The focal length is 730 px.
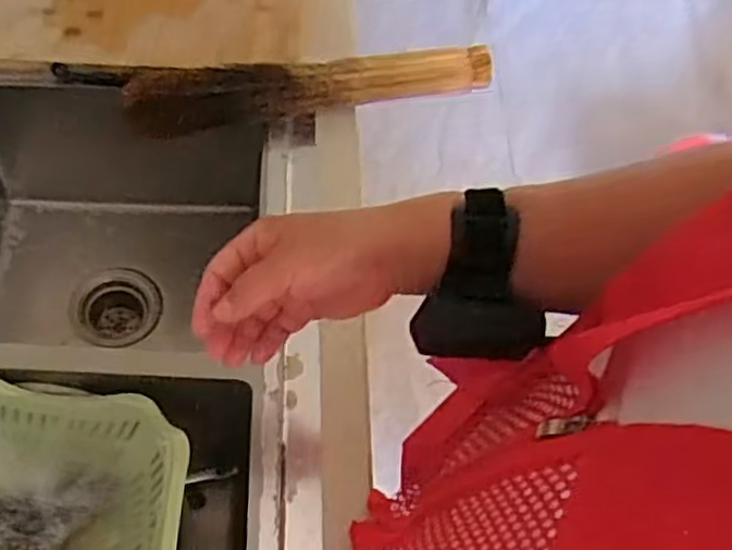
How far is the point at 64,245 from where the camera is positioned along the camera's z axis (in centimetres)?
88.7

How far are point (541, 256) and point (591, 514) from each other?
18.6 cm

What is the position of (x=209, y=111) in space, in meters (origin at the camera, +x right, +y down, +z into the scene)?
(-0.159, -0.162, 0.733)

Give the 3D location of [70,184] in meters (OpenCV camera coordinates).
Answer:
(-0.384, -0.120, 0.907)

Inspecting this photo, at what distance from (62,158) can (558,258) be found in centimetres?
64.8

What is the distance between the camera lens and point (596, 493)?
1.005ft

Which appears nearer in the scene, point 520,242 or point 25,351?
point 520,242

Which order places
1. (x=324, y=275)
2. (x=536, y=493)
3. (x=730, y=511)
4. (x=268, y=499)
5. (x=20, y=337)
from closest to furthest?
1. (x=730, y=511)
2. (x=536, y=493)
3. (x=324, y=275)
4. (x=268, y=499)
5. (x=20, y=337)

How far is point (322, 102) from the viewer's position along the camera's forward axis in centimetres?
76.7

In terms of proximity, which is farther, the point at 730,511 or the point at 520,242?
the point at 520,242

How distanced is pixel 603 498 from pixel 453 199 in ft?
0.682

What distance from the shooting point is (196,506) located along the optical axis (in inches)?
28.39

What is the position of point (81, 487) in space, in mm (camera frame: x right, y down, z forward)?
(-227, 170, 543)

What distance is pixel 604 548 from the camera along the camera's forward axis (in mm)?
284

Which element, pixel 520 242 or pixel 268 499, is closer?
pixel 520 242

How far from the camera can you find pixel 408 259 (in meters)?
0.449

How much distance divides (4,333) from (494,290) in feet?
1.898

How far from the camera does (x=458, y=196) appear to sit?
1.516 feet

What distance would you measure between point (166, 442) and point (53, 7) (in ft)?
1.802

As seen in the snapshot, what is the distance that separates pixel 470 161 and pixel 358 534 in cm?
171.8

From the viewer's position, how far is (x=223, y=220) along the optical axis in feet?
3.027

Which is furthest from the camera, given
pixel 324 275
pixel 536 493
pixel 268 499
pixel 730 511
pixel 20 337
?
pixel 20 337

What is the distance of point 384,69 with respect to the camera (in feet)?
2.538
